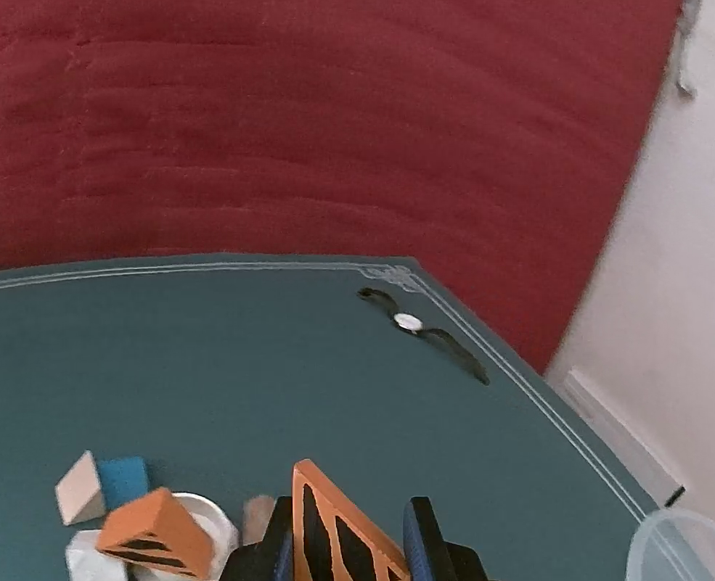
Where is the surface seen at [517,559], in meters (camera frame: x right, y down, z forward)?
(0.111, 0.177, 0.250)

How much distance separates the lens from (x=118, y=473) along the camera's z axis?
21.7cm

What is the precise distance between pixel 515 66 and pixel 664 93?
1.587 feet

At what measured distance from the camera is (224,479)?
0.838ft

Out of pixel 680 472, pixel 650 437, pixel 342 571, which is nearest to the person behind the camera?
pixel 342 571

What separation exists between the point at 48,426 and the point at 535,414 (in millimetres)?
426

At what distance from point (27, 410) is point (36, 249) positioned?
0.240m

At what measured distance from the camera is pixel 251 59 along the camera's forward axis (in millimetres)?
441

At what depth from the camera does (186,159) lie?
0.464m

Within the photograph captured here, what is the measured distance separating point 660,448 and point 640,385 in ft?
0.479

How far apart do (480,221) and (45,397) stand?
24.92 inches

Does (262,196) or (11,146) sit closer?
(11,146)

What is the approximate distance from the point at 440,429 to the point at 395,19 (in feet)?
1.550

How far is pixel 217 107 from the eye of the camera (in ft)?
1.484

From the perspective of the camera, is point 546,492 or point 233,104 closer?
point 546,492

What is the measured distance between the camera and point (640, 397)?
0.819 metres

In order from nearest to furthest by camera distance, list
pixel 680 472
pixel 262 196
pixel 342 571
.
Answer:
pixel 342 571
pixel 262 196
pixel 680 472

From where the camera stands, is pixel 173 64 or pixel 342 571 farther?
pixel 173 64

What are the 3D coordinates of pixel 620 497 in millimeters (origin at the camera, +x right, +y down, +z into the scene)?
(247, 177, 329)

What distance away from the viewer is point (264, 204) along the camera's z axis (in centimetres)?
53.3

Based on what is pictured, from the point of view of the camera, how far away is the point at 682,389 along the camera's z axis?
733 millimetres

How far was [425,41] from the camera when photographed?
1.677ft

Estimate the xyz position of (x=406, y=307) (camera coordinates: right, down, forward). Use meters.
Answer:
(0.057, 0.020, 0.527)
